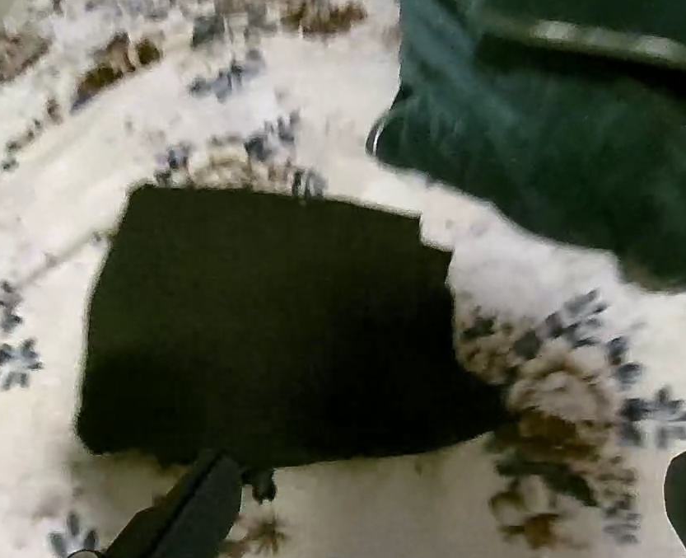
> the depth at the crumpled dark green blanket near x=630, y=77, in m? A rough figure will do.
0.31
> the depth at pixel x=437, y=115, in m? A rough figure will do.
0.40
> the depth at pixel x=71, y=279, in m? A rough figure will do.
0.52
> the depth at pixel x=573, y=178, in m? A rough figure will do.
0.34
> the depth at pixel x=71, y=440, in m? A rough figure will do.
0.42
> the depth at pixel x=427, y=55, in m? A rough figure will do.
0.44
